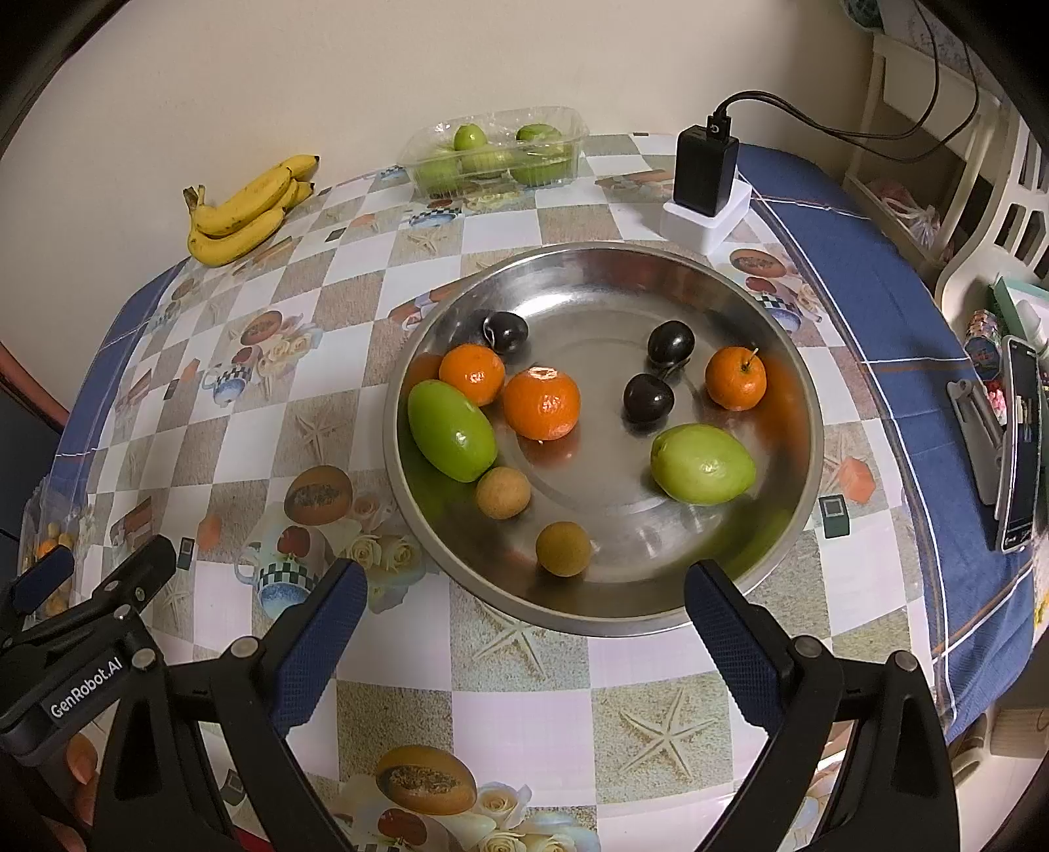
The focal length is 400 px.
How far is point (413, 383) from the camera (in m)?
0.217
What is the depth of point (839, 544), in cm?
16.8
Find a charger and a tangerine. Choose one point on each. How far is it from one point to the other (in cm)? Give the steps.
Charger: at (705, 170), depth ≈ 21.8 cm
Tangerine: at (541, 398), depth ≈ 19.5 cm
Gap in the image plane ≈ 21.8 cm
Depth gap = 21.8 - 19.5 = 2.3 cm
Straight-line distance = √(gap in the image plane² + depth gap²) = √(21.8² + 2.3²) = 21.9 cm
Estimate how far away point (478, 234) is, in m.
0.311
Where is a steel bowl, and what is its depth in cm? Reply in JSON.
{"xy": [591, 303], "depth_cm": 25.6}
